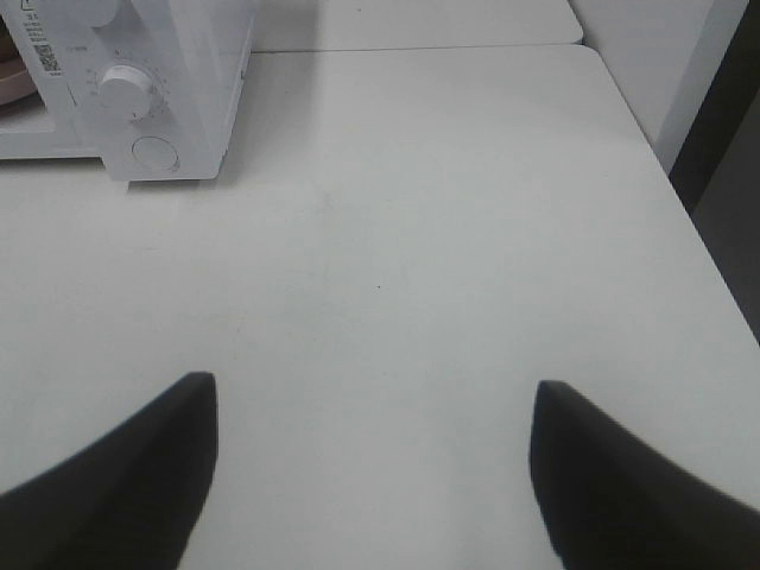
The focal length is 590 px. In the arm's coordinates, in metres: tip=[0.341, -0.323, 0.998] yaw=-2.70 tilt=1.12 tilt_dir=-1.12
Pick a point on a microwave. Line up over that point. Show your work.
Microwave: pixel (141, 82)
Spot straight below the gripper: below the image
Error right in the image: about -0.166 m
Error up in the image: about 0.332 m
Image right, in the arm's axes = (cos(yaw), sin(yaw)) = (cos(-2.70), sin(-2.70)) = (-0.904, -0.427)
Image up, in the arm's axes = (-sin(yaw), cos(yaw)) = (0.427, -0.904)
Move = error right * image right + error up * image up = -0.166 * (-0.904, -0.427) + 0.332 * (0.427, -0.904) = (0.292, -0.229) m
Target = tip + move = (0.341, -0.323) + (0.292, -0.229) = (0.633, -0.552) m
Length of the move = sqrt(0.292^2 + (-0.229)^2) = 0.371 m
Lined up to begin with (within 0.02 m)? 0.371 >= 0.02, so no
